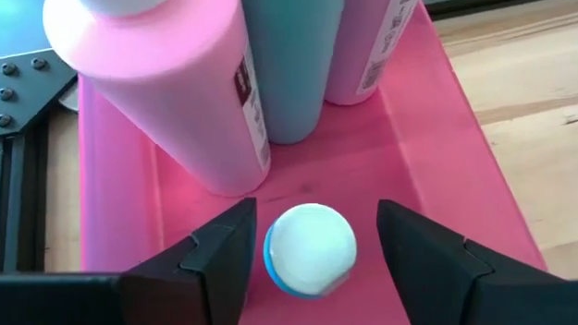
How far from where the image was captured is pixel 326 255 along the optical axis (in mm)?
84

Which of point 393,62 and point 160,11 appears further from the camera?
point 393,62

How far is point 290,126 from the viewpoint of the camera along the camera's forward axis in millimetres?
177

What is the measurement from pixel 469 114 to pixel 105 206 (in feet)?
0.582

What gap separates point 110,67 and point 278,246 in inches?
2.46

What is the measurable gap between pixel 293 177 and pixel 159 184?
8.9 centimetres

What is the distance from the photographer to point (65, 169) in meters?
0.204

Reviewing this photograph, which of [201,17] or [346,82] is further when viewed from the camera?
[346,82]

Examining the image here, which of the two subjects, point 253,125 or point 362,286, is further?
point 362,286

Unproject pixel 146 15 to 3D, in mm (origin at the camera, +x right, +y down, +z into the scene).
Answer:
(-32, -33, 66)

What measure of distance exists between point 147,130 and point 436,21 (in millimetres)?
240

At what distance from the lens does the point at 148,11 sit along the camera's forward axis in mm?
66

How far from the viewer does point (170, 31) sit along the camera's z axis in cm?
6.7

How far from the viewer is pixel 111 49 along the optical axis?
6.7cm

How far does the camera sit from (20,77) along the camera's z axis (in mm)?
202

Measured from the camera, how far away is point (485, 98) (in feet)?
0.708

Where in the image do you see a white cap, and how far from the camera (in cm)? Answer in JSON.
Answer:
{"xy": [310, 247], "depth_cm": 8.5}

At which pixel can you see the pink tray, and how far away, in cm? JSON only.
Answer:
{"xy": [427, 135], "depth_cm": 18.1}

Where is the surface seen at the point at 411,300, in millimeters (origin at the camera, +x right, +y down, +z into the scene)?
(34, 38, 81)
